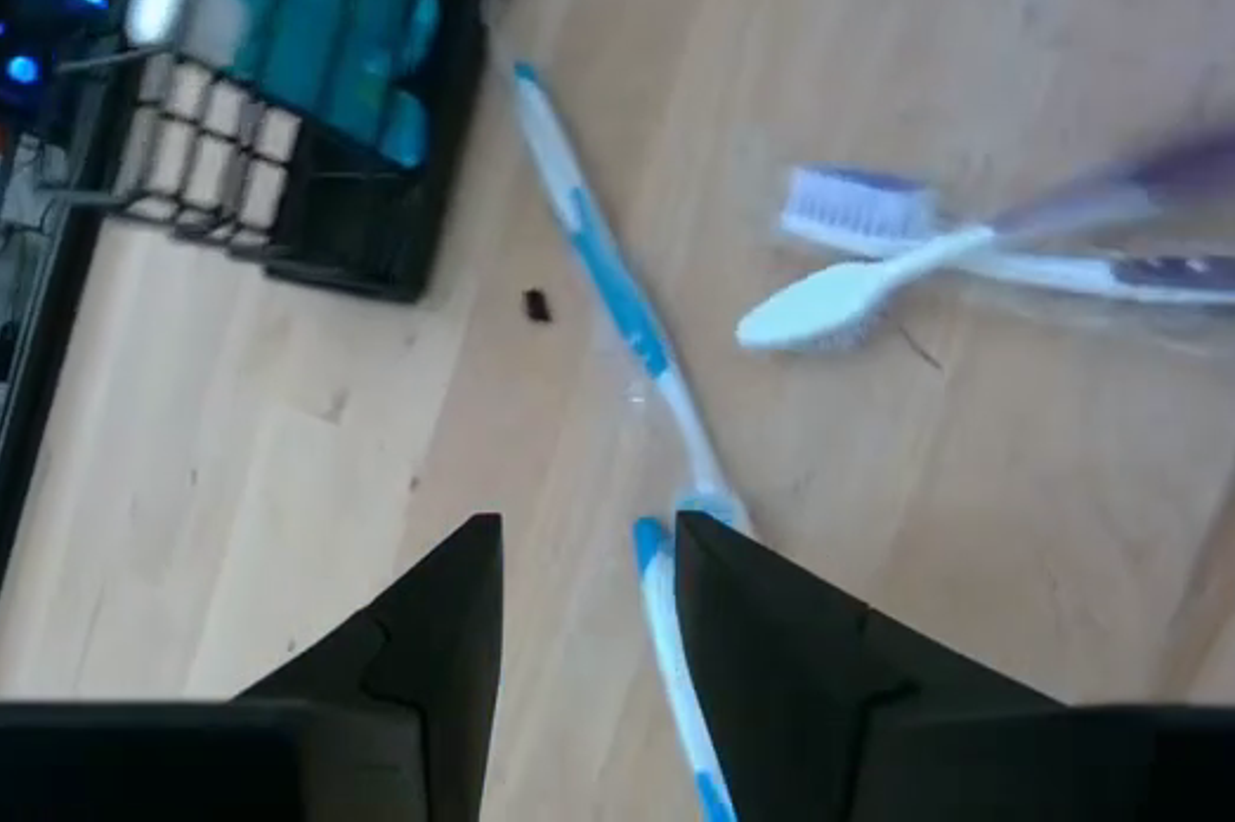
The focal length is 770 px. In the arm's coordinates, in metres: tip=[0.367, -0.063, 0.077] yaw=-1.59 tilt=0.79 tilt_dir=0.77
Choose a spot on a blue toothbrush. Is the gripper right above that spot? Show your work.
Blue toothbrush: pixel (629, 327)
Spot straight below the gripper: (773, 536)
Gap right in the picture ≈ -0.035 m
Gap up in the picture ≈ 0.055 m
Picture right, in the arm's axes = (cos(yaw), sin(yaw)) = (cos(-1.59), sin(-1.59)) = (-0.019, -1.000)
Picture up, in the arm's axes = (-sin(yaw), cos(yaw)) = (1.000, -0.019)
Move = gap right · picture right + gap up · picture up = -0.035 · (-0.019, -1.000) + 0.055 · (1.000, -0.019) = (0.056, 0.034) m
Target = tip + move = (0.367, -0.063) + (0.056, 0.034) = (0.423, -0.029) m
Length of the move = √(0.056² + 0.034²) = 0.066 m
Lined up (within 0.02 m)? 0.066 ≥ 0.02, so no
